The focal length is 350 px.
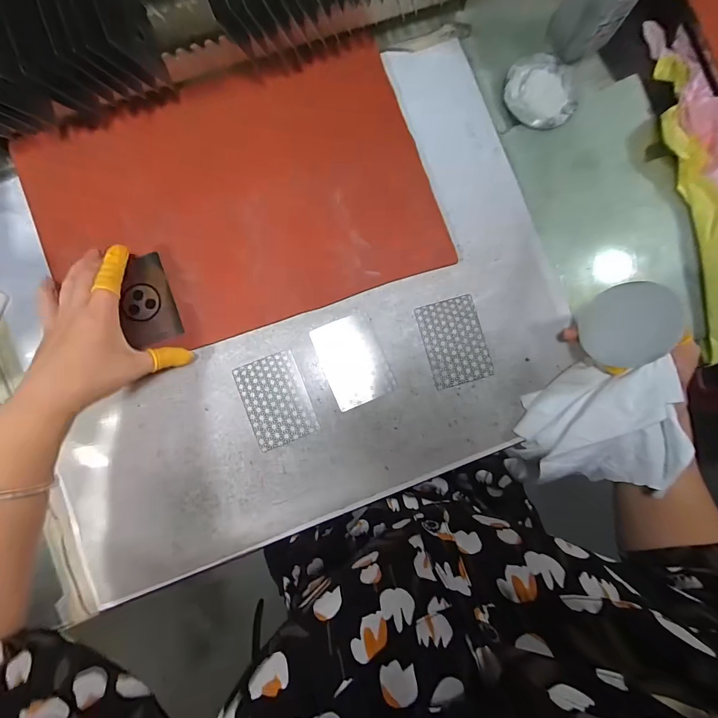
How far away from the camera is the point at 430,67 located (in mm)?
386

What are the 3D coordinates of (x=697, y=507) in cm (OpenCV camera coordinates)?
(32.1, 14.1, 33.2)

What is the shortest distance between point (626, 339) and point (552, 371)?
0.07 metres

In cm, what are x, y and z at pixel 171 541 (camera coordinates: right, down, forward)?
(-17.7, 17.3, 33.1)

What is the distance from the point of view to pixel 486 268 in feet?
1.22

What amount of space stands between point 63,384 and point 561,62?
1.915ft

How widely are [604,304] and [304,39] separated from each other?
38.8 centimetres

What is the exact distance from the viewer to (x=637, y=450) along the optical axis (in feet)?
1.06

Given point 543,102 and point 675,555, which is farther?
point 543,102

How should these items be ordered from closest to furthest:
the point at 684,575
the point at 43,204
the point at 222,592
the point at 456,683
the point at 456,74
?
the point at 456,683 → the point at 684,575 → the point at 43,204 → the point at 456,74 → the point at 222,592

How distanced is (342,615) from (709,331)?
46.0 centimetres

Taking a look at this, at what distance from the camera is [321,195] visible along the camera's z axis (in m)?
0.36

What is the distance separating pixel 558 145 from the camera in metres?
0.39

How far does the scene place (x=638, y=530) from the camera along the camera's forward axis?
370 millimetres

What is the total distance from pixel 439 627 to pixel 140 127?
0.50 metres

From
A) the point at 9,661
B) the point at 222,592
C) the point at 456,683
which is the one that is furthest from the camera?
the point at 222,592

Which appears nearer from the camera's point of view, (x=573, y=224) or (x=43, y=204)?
(x=43, y=204)

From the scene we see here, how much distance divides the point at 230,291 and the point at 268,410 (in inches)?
4.94

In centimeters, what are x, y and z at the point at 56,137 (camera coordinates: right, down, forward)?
(-30.5, -22.3, 35.3)

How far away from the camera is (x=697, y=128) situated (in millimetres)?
382

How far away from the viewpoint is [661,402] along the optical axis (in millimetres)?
287

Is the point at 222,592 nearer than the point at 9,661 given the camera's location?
No

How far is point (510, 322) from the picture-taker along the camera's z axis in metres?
0.37
